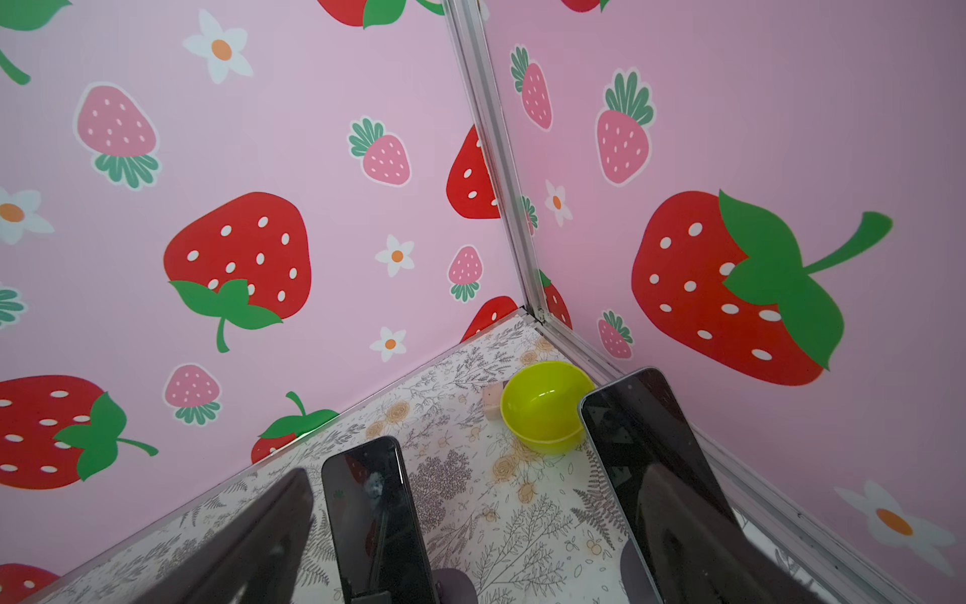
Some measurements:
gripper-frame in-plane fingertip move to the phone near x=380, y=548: Left: 0.075 m, then down: 0.204 m.
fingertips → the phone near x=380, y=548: 0.238 m.
